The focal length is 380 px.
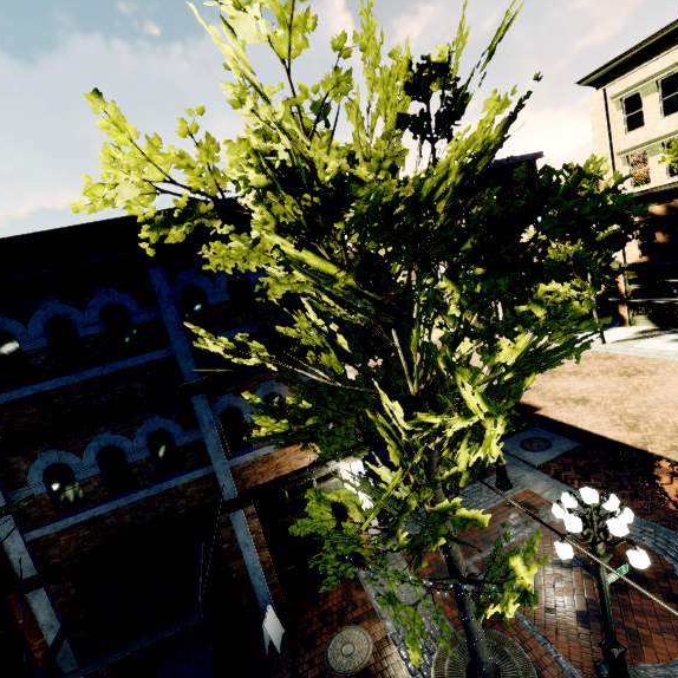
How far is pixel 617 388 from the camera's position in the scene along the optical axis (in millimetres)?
16500

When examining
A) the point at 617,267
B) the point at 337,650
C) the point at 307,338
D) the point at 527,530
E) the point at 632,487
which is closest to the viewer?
the point at 307,338

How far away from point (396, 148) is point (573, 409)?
14.7m

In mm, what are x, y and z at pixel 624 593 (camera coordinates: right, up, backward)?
(5912, -5261, -7757)

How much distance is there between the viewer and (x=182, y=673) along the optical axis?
335 inches

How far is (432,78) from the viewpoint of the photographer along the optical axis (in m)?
5.01

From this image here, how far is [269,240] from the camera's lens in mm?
4215

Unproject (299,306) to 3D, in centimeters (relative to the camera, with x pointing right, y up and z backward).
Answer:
(-71, 60, -683)

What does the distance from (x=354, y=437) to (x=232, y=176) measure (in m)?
4.19

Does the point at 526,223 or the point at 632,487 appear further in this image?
the point at 632,487

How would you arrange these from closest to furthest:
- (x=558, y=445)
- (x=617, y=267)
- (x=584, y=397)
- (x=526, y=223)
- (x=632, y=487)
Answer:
(x=526, y=223) < (x=632, y=487) < (x=558, y=445) < (x=584, y=397) < (x=617, y=267)

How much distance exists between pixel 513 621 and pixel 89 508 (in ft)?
29.8

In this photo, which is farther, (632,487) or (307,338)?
(632,487)

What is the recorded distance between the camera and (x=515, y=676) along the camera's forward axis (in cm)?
675

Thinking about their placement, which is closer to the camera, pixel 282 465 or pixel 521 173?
pixel 521 173

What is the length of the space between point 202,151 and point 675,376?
2063 centimetres

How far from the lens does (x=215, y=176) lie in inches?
143

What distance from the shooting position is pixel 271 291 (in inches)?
202

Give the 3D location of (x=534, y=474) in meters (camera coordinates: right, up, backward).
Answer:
(6.27, -4.31, -12.02)

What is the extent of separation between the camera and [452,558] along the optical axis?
6369mm

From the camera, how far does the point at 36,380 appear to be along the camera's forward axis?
742 cm

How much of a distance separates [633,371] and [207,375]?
19.3m

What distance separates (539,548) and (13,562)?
11.5 metres
